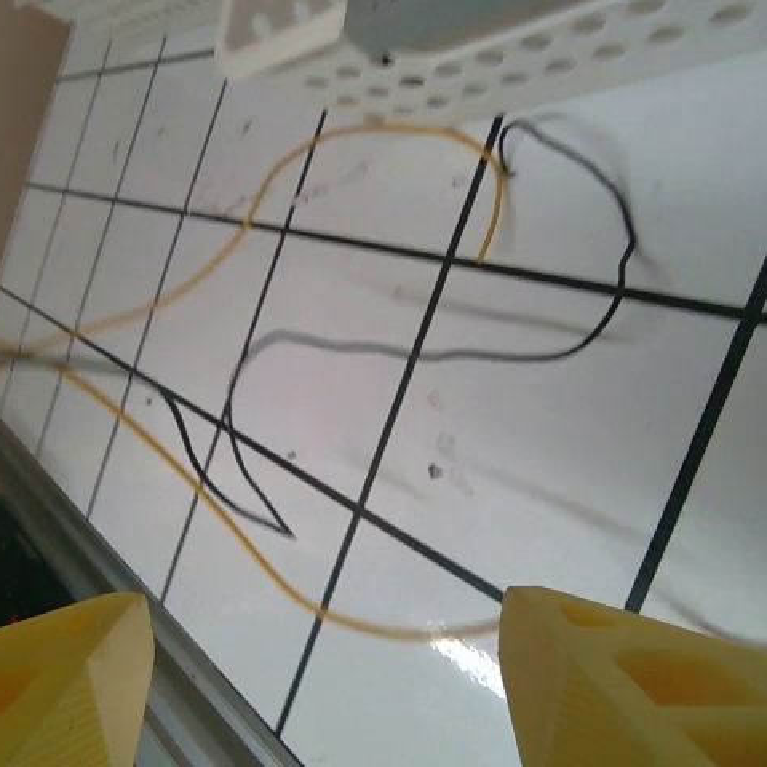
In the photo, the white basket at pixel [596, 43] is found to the right of the gripper.
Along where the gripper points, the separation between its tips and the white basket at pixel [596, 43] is 13.1 cm.
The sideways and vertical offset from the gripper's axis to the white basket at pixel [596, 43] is 7.7 cm to the right and 8.1 cm up.
